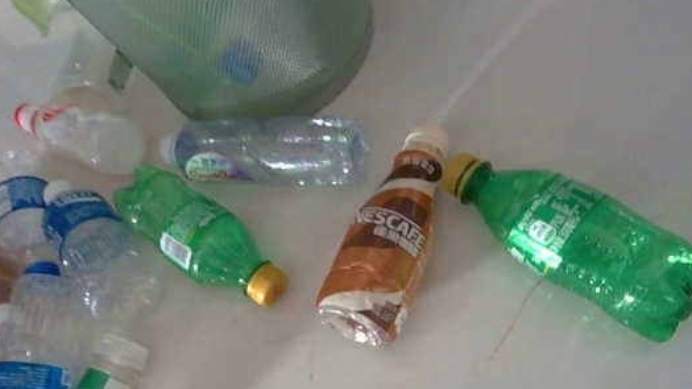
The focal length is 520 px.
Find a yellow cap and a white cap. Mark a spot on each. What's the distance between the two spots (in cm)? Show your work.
Yellow cap: pixel (265, 284), depth ≈ 37.6 cm
White cap: pixel (426, 139), depth ≈ 37.4 cm
Difference across the image ≈ 15.6 cm
Depth difference = 37.6 − 37.4 = 0.2 cm
Distance = √(difference across the image² + depth difference²) = √(15.6² + 0.2²) = 15.6 cm
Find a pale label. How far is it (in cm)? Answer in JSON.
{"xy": [211, 166], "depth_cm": 42.6}
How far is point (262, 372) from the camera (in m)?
0.39
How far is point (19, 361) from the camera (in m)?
0.40
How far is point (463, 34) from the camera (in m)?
0.44
